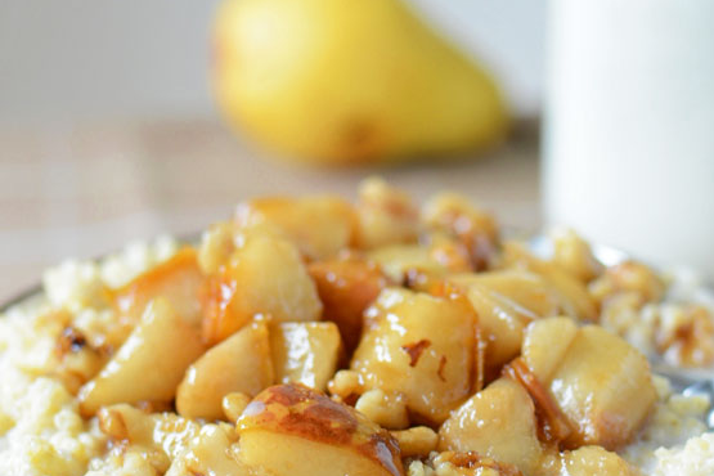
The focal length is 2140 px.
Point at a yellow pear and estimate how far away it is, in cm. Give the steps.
Location: (345, 68)
Opposite edges: (216, 23), (504, 128)
Span in the image = √((504 − 216)² + (128 − 23)²) = 307 px
Real span ≈ 9.8 cm
Distance = focal length × real span ÷ span in the image = 2140 × 9.8 ÷ 307 = 68.3 cm
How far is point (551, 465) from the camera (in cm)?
34.4
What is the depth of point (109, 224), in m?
0.657
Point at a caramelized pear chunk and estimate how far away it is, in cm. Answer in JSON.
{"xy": [319, 447], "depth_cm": 33.0}
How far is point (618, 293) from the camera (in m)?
0.401
